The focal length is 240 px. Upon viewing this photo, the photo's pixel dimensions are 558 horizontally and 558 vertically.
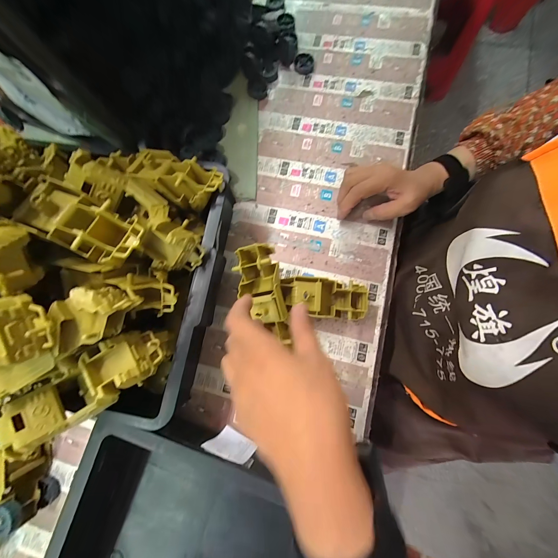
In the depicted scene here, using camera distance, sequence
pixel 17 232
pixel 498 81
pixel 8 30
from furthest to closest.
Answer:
1. pixel 498 81
2. pixel 8 30
3. pixel 17 232

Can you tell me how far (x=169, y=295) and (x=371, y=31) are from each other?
0.594 m

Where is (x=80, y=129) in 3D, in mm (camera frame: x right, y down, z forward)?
(-331, -250, 395)

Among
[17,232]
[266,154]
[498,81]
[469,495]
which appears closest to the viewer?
[17,232]

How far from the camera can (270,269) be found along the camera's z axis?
0.332m

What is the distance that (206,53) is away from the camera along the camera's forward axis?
1.394 ft

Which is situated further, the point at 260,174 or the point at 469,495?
the point at 469,495

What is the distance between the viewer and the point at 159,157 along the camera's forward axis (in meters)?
0.319

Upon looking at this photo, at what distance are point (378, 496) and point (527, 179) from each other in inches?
12.10

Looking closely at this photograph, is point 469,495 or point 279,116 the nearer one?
point 279,116

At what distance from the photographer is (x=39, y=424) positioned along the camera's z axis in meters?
0.236

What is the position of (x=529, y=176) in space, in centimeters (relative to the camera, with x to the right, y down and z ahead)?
(23.7, -9.7, 22.3)

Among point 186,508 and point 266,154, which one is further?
point 266,154

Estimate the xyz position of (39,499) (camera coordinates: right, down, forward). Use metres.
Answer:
(-0.350, 0.323, 0.346)

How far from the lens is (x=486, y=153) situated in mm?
335

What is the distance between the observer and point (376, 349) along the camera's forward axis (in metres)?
0.364

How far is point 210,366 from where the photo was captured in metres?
0.378

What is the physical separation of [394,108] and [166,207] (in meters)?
0.434

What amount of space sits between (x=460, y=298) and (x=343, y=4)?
561mm

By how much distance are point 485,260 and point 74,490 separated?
1.678ft

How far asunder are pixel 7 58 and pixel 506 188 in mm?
584

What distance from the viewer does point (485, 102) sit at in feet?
3.762

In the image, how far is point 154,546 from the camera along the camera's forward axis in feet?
1.093
